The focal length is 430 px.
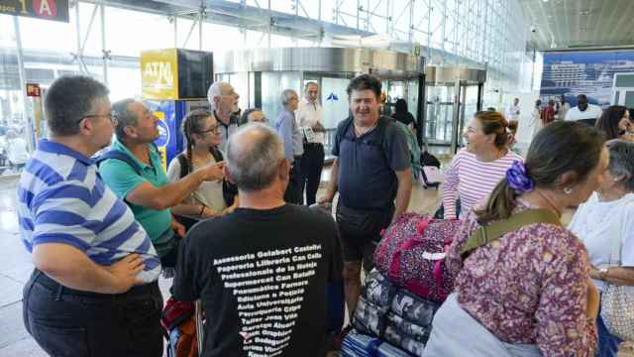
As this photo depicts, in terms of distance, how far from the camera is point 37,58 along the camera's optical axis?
7406 millimetres

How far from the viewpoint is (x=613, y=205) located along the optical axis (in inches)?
75.0

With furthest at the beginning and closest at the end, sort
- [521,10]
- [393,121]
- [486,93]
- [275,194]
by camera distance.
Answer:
[521,10], [486,93], [393,121], [275,194]

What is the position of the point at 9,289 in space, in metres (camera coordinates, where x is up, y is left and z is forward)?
(-0.90, 2.51, 3.55)

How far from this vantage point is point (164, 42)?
8.89 metres

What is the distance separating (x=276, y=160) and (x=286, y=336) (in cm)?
54

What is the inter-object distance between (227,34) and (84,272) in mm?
9564

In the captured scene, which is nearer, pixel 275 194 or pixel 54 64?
pixel 275 194

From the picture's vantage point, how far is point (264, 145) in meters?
1.24

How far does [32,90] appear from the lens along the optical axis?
22.2ft

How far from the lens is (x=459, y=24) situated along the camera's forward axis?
18719 millimetres

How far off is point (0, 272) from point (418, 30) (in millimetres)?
14833

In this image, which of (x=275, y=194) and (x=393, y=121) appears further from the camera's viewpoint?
(x=393, y=121)

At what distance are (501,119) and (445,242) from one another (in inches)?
49.6

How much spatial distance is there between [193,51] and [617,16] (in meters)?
28.8

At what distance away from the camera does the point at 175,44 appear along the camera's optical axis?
351 inches

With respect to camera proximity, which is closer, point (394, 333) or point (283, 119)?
point (394, 333)

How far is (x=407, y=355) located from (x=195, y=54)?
377 centimetres

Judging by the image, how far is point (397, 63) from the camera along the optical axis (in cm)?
985

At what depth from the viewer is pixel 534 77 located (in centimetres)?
2531

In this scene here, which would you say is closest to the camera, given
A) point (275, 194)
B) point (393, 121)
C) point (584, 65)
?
point (275, 194)

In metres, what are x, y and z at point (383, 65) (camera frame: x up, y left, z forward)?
(2.50, -1.49, 9.66)

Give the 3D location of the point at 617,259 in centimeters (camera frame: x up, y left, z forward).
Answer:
(-34, -127, 183)
